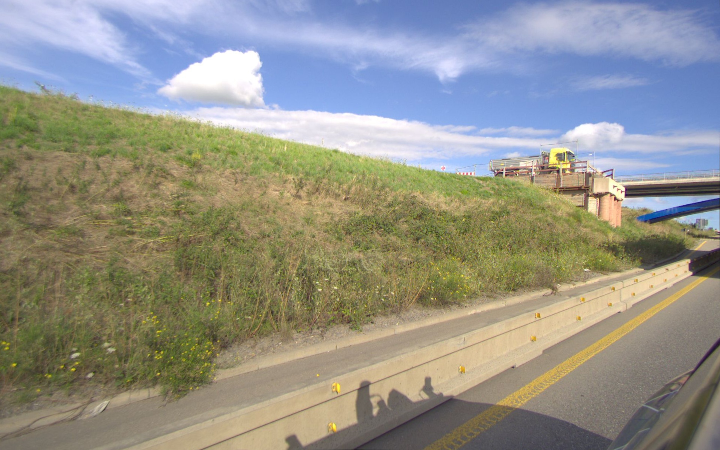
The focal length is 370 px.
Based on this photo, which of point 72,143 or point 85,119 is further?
point 85,119

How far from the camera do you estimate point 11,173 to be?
25.4ft

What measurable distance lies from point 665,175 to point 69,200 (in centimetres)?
6716

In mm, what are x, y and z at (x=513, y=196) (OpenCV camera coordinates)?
(11921, -1766, 28059)

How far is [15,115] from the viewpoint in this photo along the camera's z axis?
35.7 feet

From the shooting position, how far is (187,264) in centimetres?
687

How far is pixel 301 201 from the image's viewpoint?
43.7 feet

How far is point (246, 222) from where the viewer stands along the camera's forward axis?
1052 cm

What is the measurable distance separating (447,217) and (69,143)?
1325cm

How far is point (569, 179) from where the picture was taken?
35202mm

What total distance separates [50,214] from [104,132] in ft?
18.5

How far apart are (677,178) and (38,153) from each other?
217 ft

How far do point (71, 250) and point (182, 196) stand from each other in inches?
153

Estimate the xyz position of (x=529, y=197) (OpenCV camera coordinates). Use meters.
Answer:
(12.61, -1.63, 26.90)

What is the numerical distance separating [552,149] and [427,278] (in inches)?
1474

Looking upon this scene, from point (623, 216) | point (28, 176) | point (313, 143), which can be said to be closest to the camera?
point (28, 176)

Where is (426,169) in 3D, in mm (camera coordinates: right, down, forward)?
(5336, -3699, 27999)

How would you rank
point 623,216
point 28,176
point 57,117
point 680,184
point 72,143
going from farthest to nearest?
point 680,184 > point 623,216 > point 57,117 > point 72,143 > point 28,176

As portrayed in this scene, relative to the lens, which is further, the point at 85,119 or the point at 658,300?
the point at 85,119

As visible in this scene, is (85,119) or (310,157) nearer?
(85,119)

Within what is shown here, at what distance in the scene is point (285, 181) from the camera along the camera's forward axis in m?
14.4

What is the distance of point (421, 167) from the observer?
28.4m

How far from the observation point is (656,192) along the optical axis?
58.1 m
